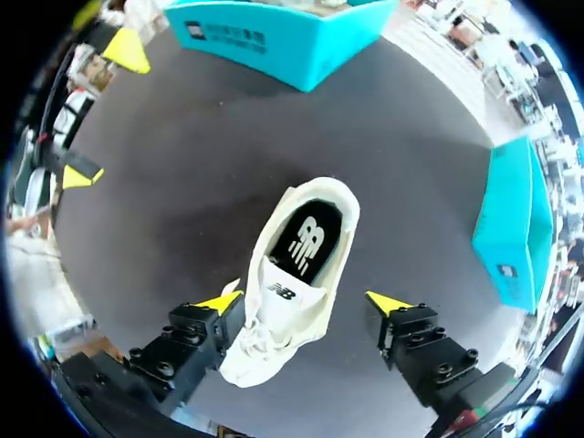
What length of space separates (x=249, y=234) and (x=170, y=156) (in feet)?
0.59

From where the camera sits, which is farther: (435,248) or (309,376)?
(435,248)

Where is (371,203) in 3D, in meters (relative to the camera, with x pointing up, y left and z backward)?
(0.030, -0.094, -0.258)

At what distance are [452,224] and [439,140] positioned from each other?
16.1 cm

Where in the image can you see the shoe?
[292, 275]

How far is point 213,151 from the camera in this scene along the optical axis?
236mm

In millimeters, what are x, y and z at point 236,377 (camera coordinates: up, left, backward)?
(-190, 85, -172)

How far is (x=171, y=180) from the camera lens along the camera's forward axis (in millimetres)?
229

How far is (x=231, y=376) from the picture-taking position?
172 millimetres

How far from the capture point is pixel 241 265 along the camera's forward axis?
23.8 centimetres

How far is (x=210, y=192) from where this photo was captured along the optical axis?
0.24 metres

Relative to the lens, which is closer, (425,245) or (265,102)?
(265,102)

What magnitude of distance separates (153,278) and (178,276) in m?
0.05

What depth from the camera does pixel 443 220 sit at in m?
0.27

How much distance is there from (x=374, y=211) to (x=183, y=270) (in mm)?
284

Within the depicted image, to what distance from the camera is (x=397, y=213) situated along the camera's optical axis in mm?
262

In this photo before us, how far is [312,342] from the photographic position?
0.807 ft
